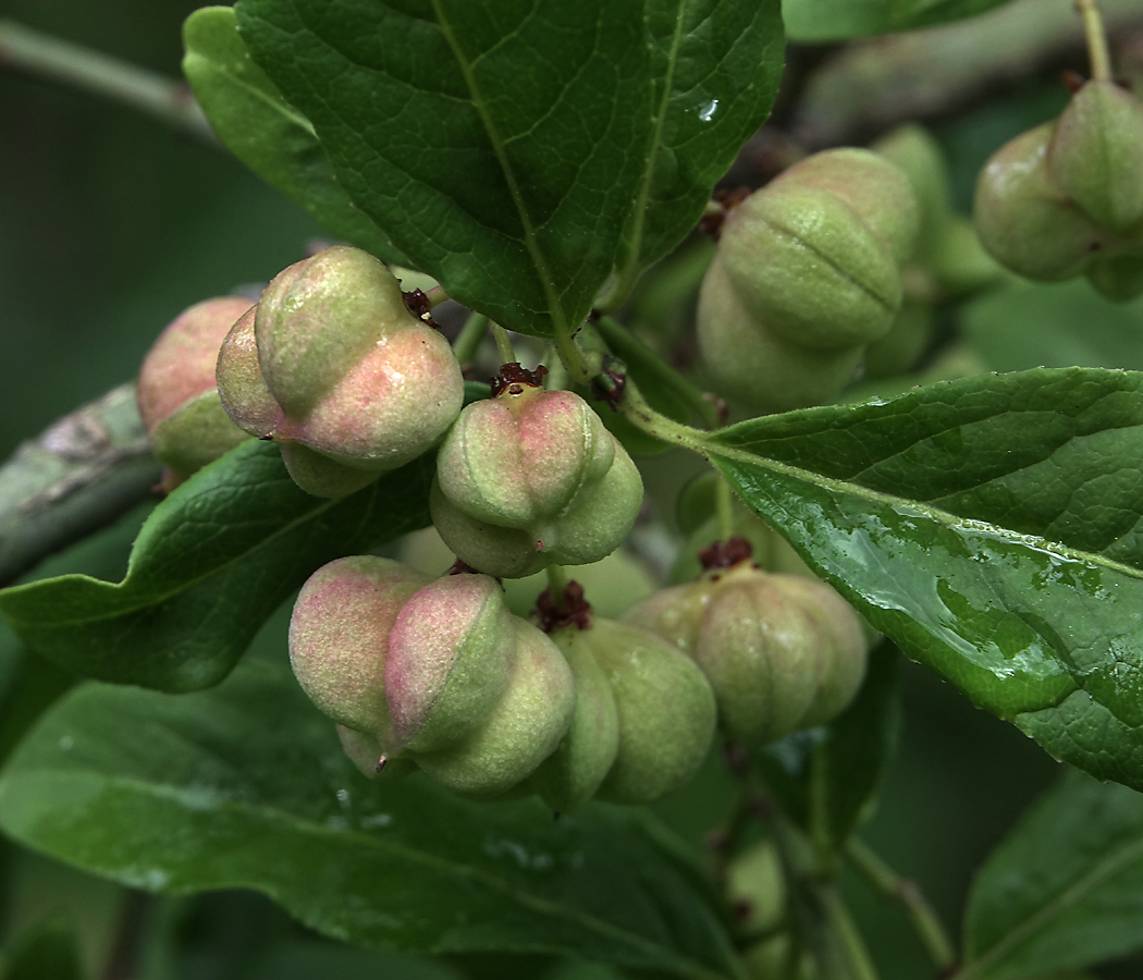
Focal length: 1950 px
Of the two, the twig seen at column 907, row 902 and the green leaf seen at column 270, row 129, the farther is the twig.
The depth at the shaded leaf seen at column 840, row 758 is 132 mm.
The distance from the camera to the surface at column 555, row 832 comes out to 129 mm.
